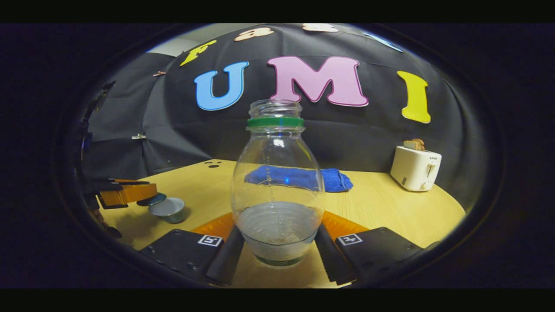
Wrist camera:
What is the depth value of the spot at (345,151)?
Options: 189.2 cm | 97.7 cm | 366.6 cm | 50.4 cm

50.4 cm

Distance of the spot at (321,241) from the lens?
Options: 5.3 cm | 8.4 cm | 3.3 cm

8.4 cm

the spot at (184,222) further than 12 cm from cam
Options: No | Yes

Yes

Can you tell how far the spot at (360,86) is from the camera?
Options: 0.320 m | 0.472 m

0.320 m

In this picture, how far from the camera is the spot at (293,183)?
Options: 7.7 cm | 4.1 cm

7.7 cm

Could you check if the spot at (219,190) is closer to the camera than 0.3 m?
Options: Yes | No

No

